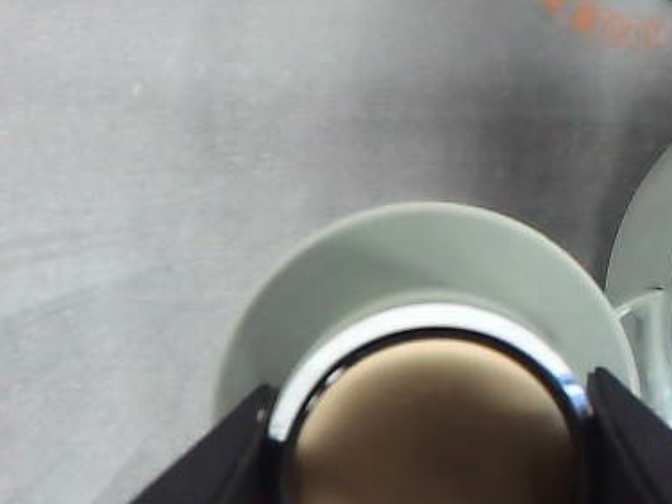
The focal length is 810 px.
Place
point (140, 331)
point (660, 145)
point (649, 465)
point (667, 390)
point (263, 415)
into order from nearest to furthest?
point (649, 465) < point (263, 415) < point (667, 390) < point (660, 145) < point (140, 331)

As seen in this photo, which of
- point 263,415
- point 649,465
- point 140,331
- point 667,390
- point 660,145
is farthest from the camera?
point 140,331

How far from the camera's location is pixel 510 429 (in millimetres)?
102

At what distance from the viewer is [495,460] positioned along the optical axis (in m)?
0.102

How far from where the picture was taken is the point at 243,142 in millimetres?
451

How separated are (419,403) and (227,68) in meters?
0.381

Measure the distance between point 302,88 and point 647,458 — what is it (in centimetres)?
37.6

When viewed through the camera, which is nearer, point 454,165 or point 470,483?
point 470,483

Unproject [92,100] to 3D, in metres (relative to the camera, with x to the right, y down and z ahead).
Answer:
(-0.133, -0.084, 0.468)

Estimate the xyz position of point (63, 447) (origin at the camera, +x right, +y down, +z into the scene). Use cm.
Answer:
(-13.8, 10.0, 44.9)

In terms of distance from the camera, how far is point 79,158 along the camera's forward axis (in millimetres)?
465

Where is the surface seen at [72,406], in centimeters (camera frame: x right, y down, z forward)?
(-13.4, 7.9, 45.1)

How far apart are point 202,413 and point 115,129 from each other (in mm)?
161

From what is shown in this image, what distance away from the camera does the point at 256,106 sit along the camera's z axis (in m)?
0.452

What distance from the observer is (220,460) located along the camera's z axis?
10.2cm

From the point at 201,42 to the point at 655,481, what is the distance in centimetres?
41.3

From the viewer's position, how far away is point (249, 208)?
0.447 meters

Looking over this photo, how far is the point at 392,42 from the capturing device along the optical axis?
0.443 meters

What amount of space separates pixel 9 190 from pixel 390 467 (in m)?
0.414

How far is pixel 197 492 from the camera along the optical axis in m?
0.095

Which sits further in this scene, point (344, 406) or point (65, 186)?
point (65, 186)

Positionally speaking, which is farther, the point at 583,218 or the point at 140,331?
the point at 140,331

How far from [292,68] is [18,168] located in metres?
0.158
